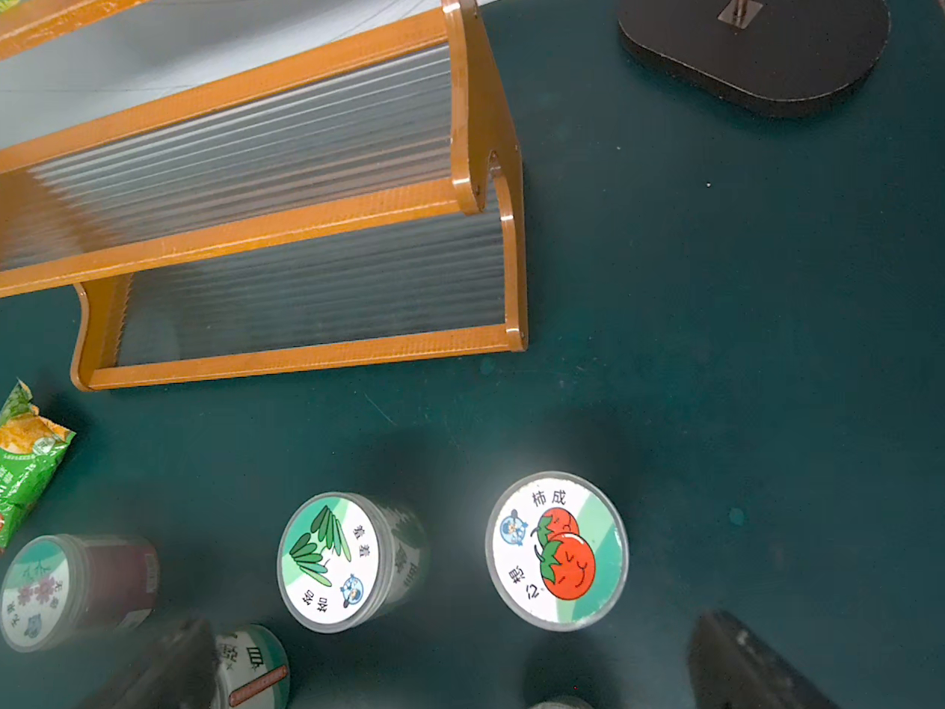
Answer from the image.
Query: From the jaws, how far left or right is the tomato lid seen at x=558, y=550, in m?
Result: It's 0.066 m to the right.
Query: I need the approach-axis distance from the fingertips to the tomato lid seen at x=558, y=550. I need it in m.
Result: Something like 0.159 m.
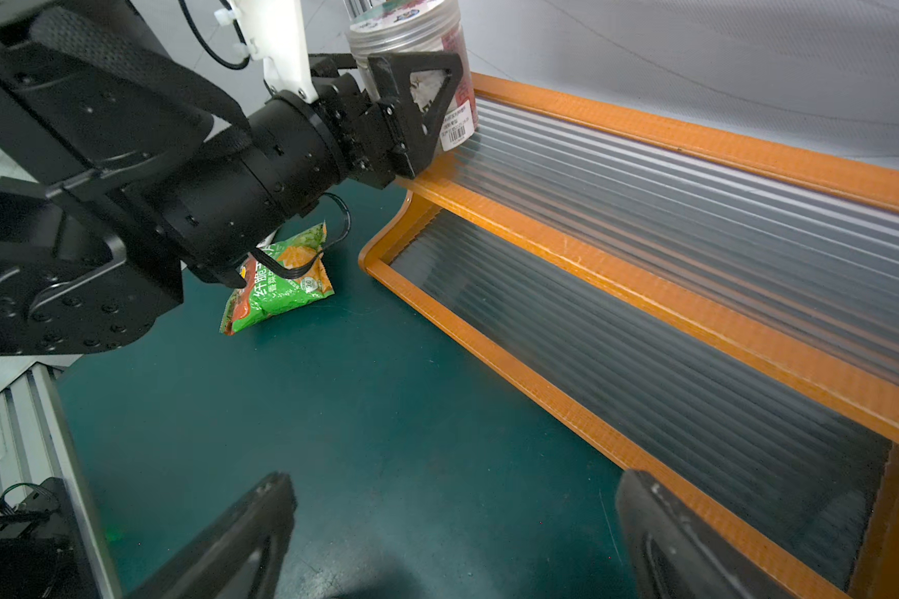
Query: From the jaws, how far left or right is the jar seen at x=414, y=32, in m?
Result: It's 0.027 m to the left.
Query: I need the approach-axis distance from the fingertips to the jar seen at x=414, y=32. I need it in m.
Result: Something like 0.216 m.
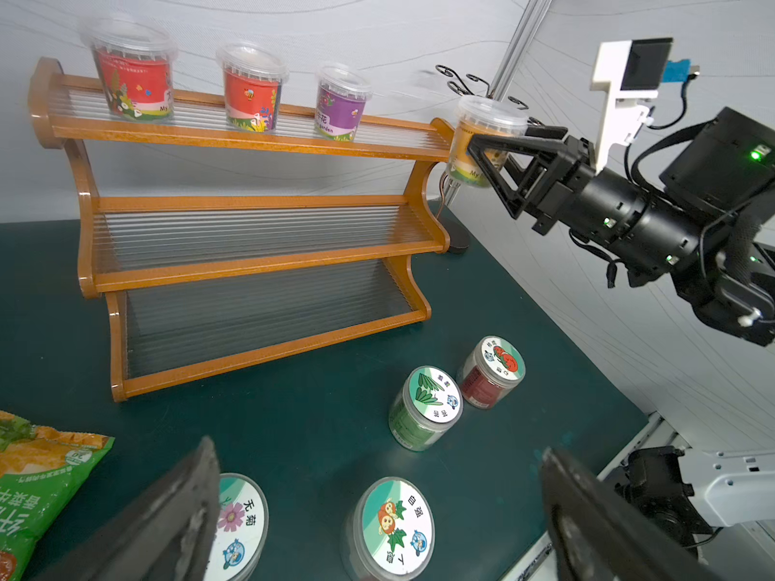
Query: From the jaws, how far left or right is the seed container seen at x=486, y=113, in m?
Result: It's 0.095 m to the right.
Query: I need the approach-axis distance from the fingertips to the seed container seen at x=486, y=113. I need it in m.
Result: Something like 0.264 m.
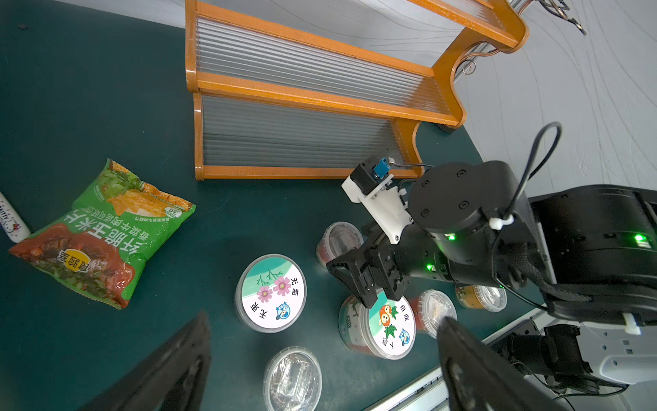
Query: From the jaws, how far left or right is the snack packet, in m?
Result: It's 0.259 m to the left.
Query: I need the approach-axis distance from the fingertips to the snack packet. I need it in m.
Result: Something like 0.162 m.
